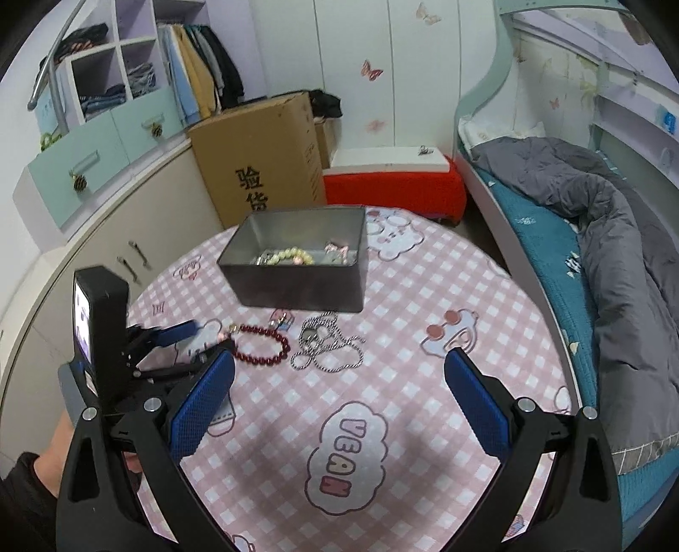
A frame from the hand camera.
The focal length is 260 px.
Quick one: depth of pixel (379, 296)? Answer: 276 mm.
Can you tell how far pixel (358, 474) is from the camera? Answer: 157 mm.
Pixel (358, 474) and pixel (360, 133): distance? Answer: 1619 mm.
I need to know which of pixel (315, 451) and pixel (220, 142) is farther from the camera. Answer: Pixel (220, 142).
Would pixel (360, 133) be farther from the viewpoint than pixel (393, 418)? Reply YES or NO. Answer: YES.
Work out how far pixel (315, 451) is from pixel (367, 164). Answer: 1326 mm.
